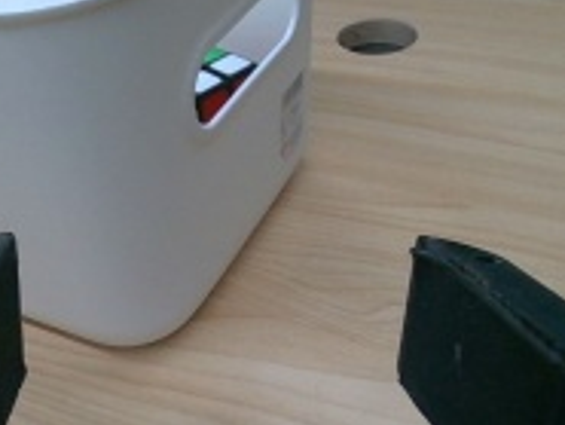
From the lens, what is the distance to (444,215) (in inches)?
12.65

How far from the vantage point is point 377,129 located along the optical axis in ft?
1.24

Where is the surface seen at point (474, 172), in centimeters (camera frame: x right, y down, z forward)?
(9.0, -1.8, 34.5)

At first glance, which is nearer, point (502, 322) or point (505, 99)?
point (502, 322)

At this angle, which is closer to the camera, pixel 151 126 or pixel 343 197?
pixel 151 126

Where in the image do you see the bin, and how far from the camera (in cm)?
(16,142), 19.1 cm

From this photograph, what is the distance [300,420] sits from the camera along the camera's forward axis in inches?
9.41

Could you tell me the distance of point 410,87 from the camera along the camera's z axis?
0.41m

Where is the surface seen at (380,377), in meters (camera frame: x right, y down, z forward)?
(0.035, 0.062, 0.254)

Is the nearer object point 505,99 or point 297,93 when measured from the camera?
point 297,93

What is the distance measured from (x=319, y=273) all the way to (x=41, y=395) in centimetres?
12.8

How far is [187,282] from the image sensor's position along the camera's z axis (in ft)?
0.81

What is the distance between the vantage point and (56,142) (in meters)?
0.19

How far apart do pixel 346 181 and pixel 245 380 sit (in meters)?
0.13

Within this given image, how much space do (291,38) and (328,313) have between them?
11.1 cm

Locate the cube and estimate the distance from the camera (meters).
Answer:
(221,77), 0.299 meters

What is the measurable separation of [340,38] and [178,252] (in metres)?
0.28

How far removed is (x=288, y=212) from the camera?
1.073ft

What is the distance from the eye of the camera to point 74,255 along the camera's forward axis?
0.720ft
